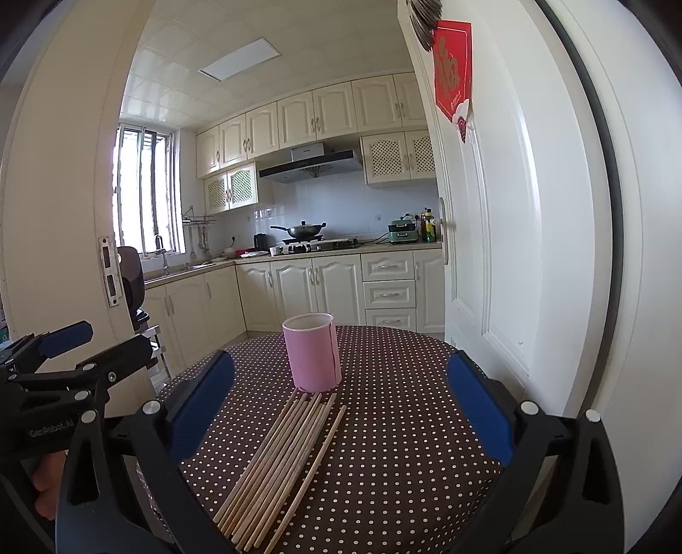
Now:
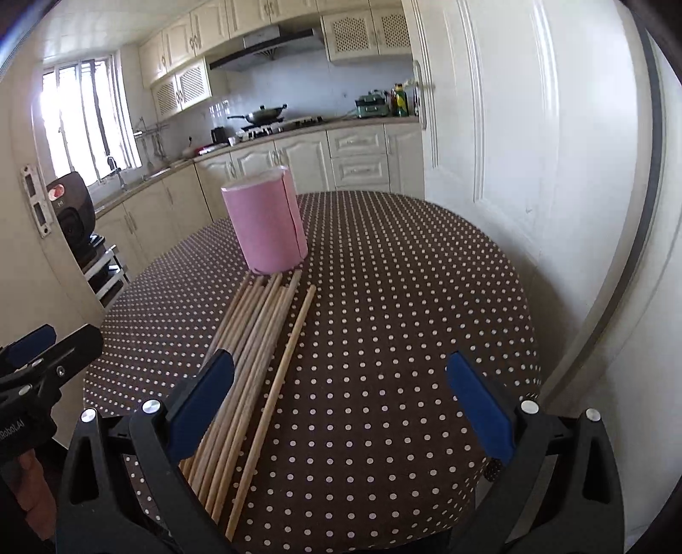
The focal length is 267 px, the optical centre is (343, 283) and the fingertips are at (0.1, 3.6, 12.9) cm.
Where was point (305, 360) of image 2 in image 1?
[334, 459]
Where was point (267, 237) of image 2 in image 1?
[312, 366]
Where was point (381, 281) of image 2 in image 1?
[402, 410]
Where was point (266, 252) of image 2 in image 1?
[311, 376]
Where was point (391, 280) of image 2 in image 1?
[408, 408]
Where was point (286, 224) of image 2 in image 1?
[328, 358]
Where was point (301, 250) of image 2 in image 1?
[337, 378]
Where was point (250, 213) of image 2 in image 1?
[302, 347]
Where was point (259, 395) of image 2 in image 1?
[298, 478]
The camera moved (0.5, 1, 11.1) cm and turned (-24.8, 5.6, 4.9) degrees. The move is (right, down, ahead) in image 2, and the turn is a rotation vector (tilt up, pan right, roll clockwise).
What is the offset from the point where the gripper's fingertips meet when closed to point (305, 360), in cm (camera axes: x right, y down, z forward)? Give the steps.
Same point in image 1: (334, 459)
Lens distortion: too large to triangulate
Depth by eye ~ 21.6 cm
Right of the camera ~ -3.1 cm
Down from the camera ~ 6.5 cm
Offset = (right, down, depth) - fingertips = (-3.1, 6.5, 21.6) - (0.1, 3.6, 12.9) = (-3.2, 2.9, 8.7) cm
Between the fingers? no
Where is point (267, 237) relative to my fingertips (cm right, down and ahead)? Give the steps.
Same point in image 1: (312, 366)
Lens distortion: too large to triangulate
Depth by eye ~ 29.1 cm
Right of the camera ~ -8.6 cm
Down from the camera ~ -5.2 cm
Offset = (right, down, depth) - fingertips = (-8.6, -5.2, 29.1) - (0.1, 3.6, 12.9) = (-8.7, -8.8, 16.2) cm
Between the fingers? no
